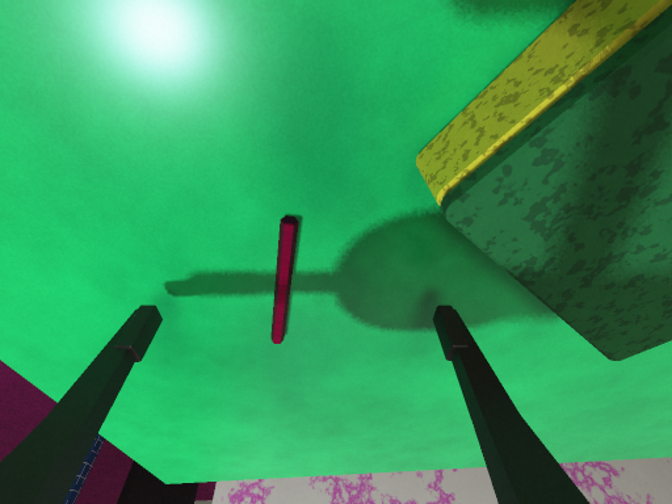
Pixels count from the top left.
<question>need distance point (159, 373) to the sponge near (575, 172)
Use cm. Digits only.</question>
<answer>19.8</answer>
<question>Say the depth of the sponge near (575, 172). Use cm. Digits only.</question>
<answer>6.5</answer>
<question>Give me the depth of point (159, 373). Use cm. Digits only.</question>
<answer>16.9</answer>
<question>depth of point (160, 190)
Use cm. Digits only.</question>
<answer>9.8</answer>
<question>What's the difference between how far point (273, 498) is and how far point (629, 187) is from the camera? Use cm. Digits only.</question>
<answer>37.8</answer>
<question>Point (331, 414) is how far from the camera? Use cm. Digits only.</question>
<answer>21.2</answer>
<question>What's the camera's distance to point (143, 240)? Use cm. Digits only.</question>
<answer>11.0</answer>
